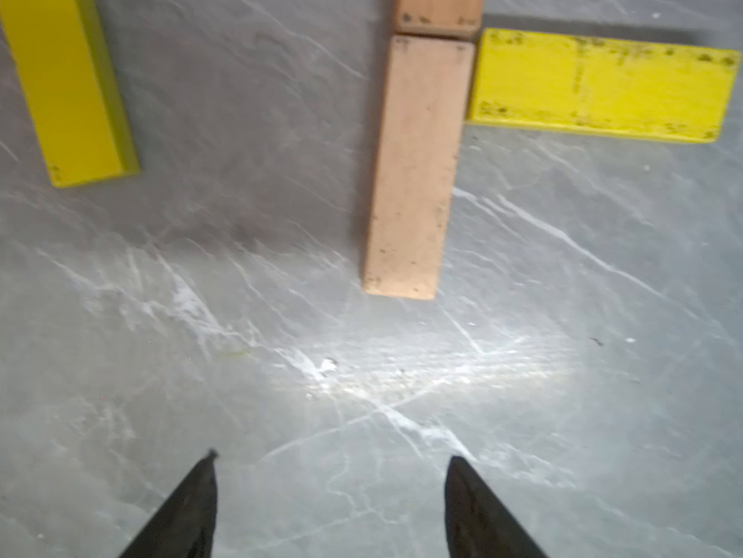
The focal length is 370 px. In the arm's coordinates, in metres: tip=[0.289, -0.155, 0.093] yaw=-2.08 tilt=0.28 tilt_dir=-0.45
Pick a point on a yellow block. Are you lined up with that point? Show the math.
Yellow block: pixel (555, 83)
Going straight down, the gripper lands at: (336, 350)
Error right in the image ≈ 0.078 m
Error up in the image ≈ 0.101 m
Image right, in the arm's axes = (cos(yaw), sin(yaw)) = (cos(-2.08), sin(-2.08)) = (-0.487, -0.873)
Image up, in the arm's axes = (-sin(yaw), cos(yaw)) = (0.873, -0.487)
Move = error right × image right + error up × image up = 0.078 × (-0.487, -0.873) + 0.101 × (0.873, -0.487) = (0.050, -0.117) m
Goal = tip + move = (0.289, -0.155) + (0.050, -0.117) = (0.339, -0.272) m
Length of the move = √(0.050² + (-0.117)²) = 0.127 m
Lined up (within 0.02 m)? 0.127 ≥ 0.02, so no
